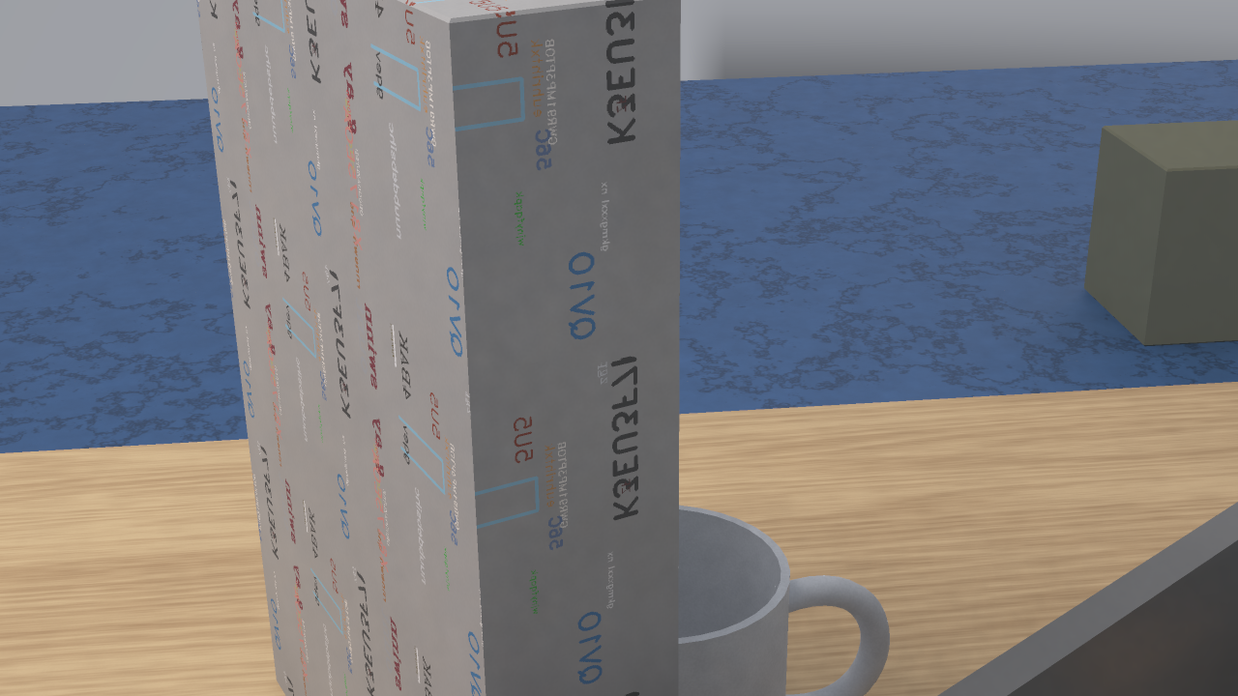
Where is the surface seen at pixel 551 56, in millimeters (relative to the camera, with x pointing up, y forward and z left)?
(61, 330, 14)

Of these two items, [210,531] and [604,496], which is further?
[210,531]

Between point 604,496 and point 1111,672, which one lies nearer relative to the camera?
point 604,496

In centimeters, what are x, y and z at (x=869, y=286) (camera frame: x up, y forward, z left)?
(12.3, 315.2, -50.0)

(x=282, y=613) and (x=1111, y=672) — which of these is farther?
(x=282, y=613)

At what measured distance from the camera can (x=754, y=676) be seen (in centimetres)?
49.1

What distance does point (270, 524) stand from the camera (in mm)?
548

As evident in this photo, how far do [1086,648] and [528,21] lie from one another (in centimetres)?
20.9

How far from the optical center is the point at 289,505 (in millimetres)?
517

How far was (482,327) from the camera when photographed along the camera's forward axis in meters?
0.345

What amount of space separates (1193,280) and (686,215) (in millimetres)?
1174

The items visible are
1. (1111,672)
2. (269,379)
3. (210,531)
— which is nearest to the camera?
(1111,672)

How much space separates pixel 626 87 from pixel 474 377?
0.235ft

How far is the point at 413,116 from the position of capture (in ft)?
1.131

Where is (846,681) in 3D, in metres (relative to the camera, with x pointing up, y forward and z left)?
(-0.114, 0.538, -0.078)

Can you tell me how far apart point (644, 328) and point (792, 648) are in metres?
0.277

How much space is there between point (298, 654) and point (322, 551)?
0.076m

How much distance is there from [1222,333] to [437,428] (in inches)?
107.81

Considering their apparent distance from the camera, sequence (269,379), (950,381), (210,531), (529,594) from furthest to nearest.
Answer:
(950,381)
(210,531)
(269,379)
(529,594)

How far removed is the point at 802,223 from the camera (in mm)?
3512

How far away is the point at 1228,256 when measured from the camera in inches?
110.37

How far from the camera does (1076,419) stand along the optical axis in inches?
31.08

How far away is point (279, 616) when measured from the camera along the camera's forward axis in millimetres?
565
